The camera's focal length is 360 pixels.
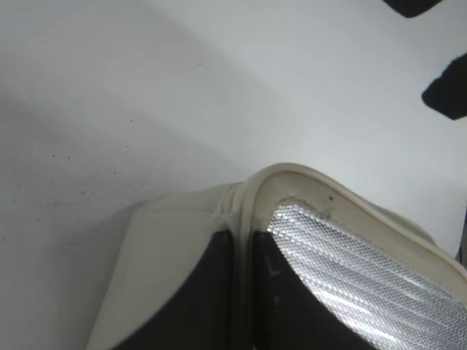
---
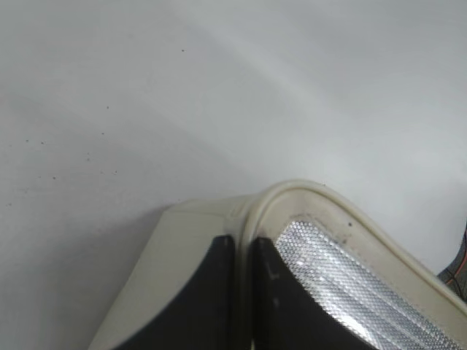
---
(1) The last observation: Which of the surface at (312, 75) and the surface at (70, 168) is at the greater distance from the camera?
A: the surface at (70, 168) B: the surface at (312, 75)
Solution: B
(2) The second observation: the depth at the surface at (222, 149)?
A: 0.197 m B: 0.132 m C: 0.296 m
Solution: C
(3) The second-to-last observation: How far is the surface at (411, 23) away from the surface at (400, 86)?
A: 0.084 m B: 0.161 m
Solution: A
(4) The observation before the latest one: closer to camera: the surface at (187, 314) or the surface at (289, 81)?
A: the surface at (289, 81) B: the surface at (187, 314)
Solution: B
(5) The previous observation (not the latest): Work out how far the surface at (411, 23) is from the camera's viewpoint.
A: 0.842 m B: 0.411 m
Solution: B
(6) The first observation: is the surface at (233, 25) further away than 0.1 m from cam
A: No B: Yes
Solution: B
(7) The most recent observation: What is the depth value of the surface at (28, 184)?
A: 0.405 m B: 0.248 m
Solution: B
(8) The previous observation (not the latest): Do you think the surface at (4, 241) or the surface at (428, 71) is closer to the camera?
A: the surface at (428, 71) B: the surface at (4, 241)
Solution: B
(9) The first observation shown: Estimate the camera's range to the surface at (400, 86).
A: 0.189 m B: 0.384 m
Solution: B
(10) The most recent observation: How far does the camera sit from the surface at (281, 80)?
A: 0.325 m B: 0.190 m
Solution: A
